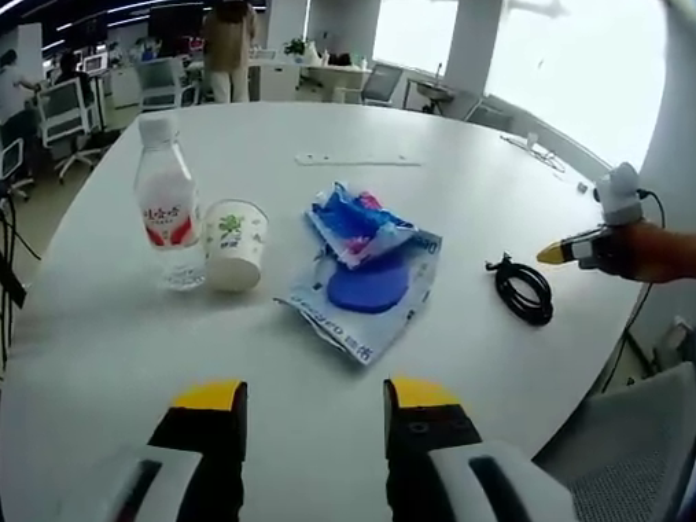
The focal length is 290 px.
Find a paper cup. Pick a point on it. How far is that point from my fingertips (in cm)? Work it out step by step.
Where the fingertips would meet: at (310, 367), depth ≈ 12.4 cm
Paper cup: at (235, 230), depth ≈ 27.1 cm
Forward = object depth - fingertip depth = 27.1 - 12.4 = 14.7 cm
Right of the fingertips ≈ -7.5 cm
Down from the fingertips ≈ -7.5 cm
Total distance = √(forward² + right² + down²) = √(14.7² + (-7.5)² + (-7.5)²) = 18.1 cm
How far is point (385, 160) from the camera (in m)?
0.606
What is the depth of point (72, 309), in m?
0.231
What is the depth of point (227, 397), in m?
0.093
